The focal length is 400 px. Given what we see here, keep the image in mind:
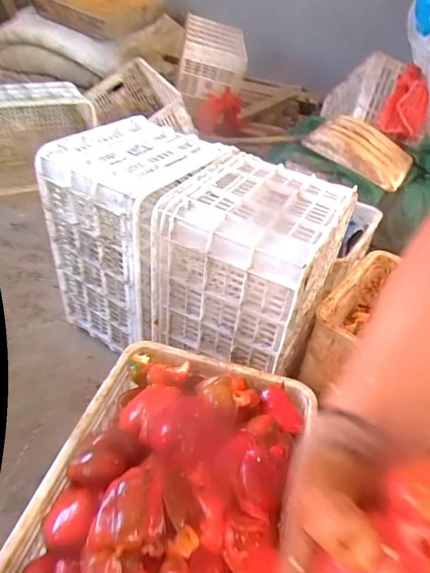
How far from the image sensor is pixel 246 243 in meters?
0.668

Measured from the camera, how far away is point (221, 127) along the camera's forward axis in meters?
2.223

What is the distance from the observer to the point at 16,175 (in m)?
2.044

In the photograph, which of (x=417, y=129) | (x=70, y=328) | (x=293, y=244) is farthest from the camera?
(x=417, y=129)

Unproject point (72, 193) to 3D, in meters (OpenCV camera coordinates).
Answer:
(-0.294, -0.192, 0.825)

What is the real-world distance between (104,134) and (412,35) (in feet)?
4.662

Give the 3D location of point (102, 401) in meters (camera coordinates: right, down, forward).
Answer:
(-0.183, 0.186, 0.648)

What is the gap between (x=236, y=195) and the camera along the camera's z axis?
2.517 ft

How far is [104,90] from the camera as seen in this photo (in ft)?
6.663

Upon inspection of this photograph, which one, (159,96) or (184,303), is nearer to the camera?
(184,303)

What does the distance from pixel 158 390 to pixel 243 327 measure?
0.207 m

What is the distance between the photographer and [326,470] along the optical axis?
255 mm

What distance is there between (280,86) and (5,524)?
2.696 meters

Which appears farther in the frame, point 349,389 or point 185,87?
point 185,87

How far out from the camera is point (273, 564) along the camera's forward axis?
48.0 centimetres

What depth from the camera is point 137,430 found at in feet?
1.966

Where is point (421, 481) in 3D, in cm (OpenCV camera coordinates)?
(12.1, 11.5, 23.6)

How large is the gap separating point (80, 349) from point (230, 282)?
585 millimetres

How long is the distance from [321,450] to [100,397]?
1.537 ft

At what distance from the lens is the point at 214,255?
0.689 meters

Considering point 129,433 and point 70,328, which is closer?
point 129,433

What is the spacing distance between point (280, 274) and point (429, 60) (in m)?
1.614

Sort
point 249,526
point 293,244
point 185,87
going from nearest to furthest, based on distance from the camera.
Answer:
1. point 249,526
2. point 293,244
3. point 185,87
